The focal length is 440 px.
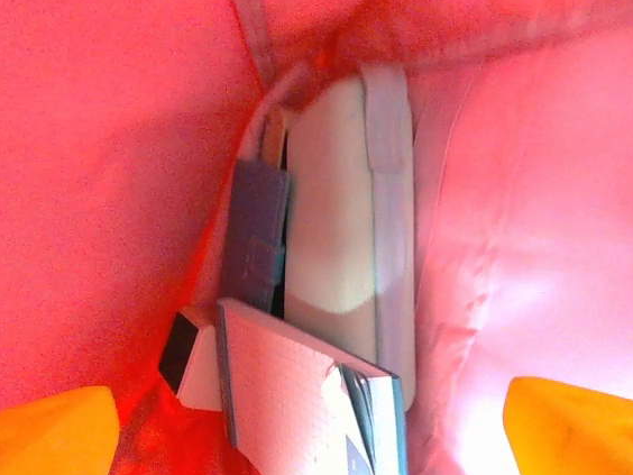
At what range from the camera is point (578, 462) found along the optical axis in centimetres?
7.2

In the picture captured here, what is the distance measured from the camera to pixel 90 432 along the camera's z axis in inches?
3.28

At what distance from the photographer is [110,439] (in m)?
0.092

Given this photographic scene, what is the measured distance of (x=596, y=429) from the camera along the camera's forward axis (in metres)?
0.069

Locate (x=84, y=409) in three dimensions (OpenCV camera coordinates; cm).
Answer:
(-4.4, 3.3, 8.1)

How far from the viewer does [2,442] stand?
0.069 metres

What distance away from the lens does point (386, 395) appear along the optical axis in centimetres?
15.4

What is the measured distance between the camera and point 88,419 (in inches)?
3.24

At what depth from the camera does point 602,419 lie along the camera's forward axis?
0.072m
